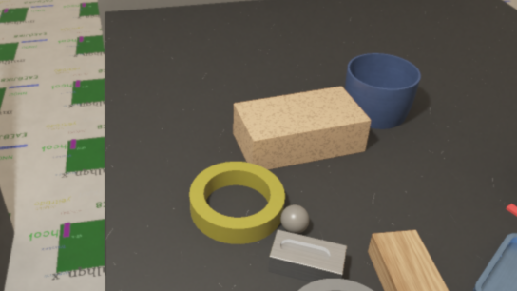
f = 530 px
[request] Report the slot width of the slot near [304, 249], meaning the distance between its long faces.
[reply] 18 mm
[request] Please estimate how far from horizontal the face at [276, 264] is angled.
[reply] 90°
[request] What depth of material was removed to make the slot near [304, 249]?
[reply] 5 mm
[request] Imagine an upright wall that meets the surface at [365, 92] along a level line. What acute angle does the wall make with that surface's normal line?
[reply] 89°
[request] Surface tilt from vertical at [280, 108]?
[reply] 90°
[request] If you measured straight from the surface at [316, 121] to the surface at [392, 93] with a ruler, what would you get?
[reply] 114 mm
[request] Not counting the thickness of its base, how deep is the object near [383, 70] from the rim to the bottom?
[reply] 67 mm
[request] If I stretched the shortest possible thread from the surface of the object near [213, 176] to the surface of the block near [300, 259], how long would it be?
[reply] 15 mm
